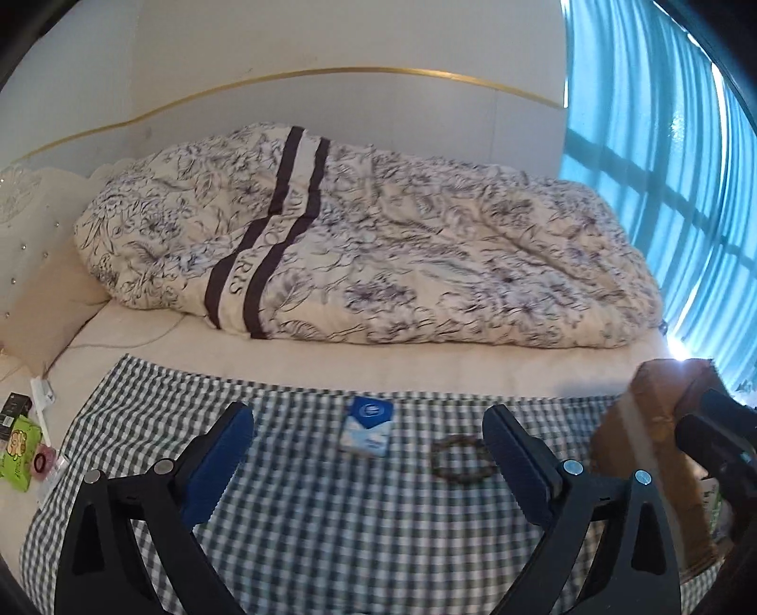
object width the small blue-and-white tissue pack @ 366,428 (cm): 5.4
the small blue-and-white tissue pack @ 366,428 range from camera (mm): 325
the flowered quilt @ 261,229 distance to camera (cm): 60.8
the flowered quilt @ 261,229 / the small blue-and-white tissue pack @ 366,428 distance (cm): 50.0
